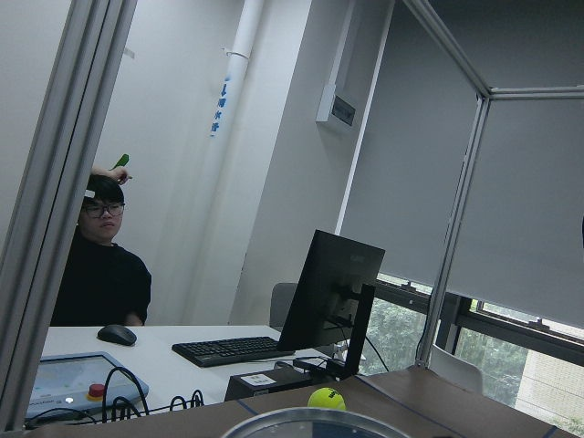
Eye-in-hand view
**Let me know the depth of pixel (65, 390). Measure in meters. Reply in plain English.**
Maybe 0.80 meters.

**how far away is pixel (331, 56) from the camera in this shot
Measure in meters. Reply in plain English.**
2.74 meters.

**how far pixel (65, 390) from pixel (300, 292)
Measure in meters. Reply in plain English.**
Close to 0.53 meters.

**Camera distance of pixel (300, 292)? Measure in meters. Reply in plain English.**
Roughly 1.04 meters from the viewpoint.

